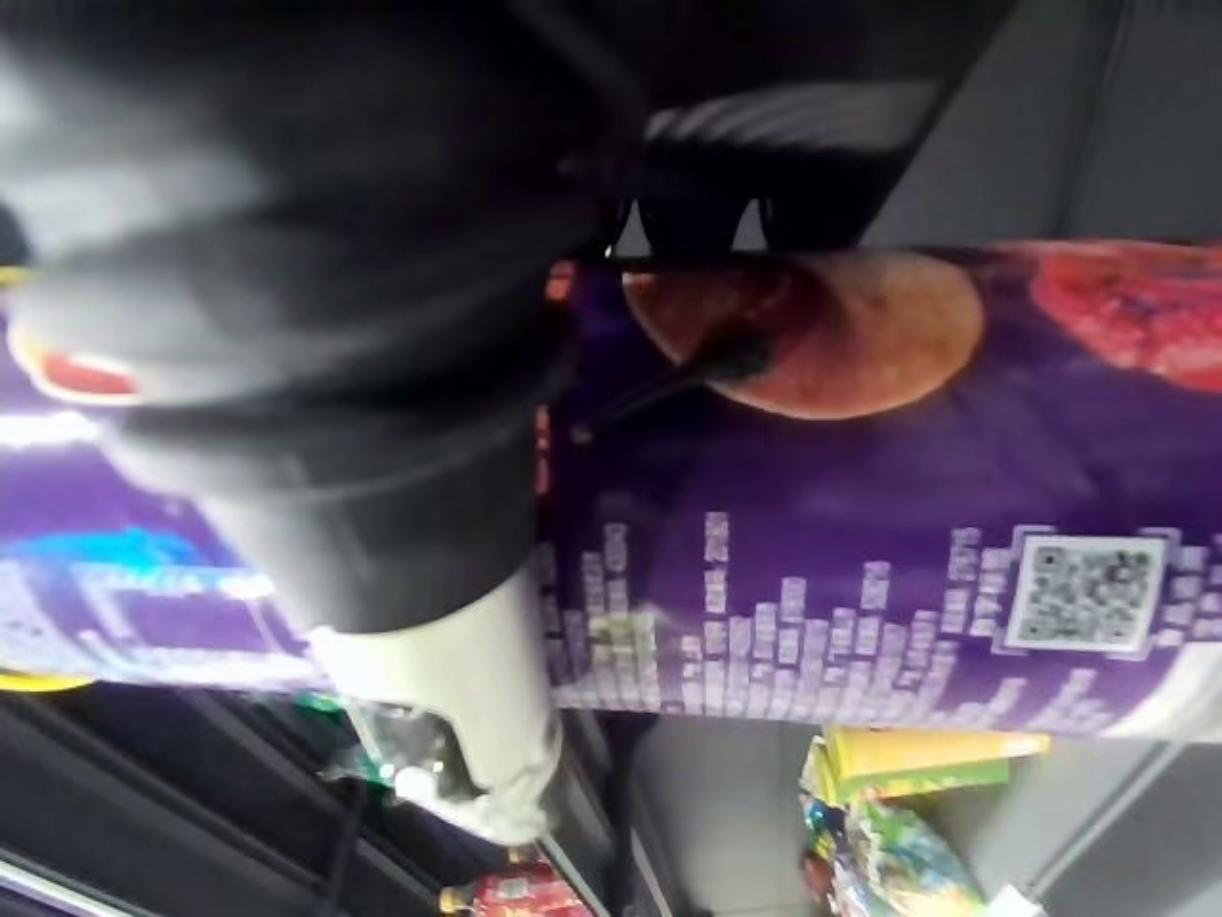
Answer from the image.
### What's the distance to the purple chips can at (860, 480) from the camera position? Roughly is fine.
7 centimetres

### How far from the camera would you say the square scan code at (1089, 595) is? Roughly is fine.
7 centimetres

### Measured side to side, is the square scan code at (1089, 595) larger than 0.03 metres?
no

